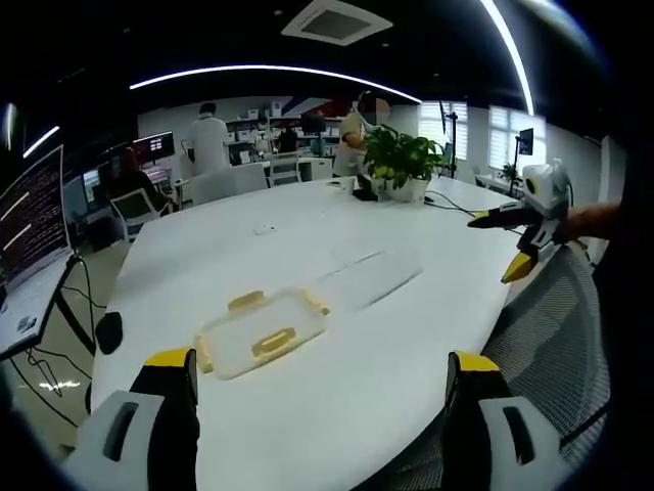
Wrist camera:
**How far is the white desk at (337, 399) from me, looking through this camera? A rough figure will do. Don't use digits.**
one hundred ninety-eight millimetres

**Say the depth of the spot at pixel (193, 277). A rough figure will do. Don't use digits.**
four hundred six millimetres

**Distance between the white desk at (337, 399) and the spot at pixel (152, 280) please
A rough figure will do. Don't use digits.**
four hundred seventy millimetres

**Camera distance of the spot at pixel (344, 318)? A rough figure will do. Don't use digits.**
three hundred ten millimetres

**What's farther from the viewpoint: the spot at pixel (323, 422) or the spot at pixel (373, 157)?**
the spot at pixel (373, 157)

**what is distance of the spot at pixel (220, 350) to the camera
A rough figure will do. Don't use digits.**
two hundred fifty-two millimetres

